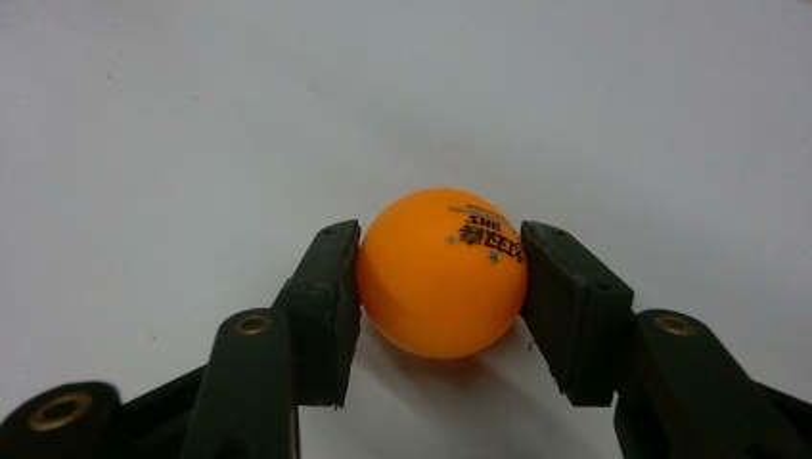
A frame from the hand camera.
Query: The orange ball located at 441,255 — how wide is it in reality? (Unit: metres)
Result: I'd put it at 0.032 m.
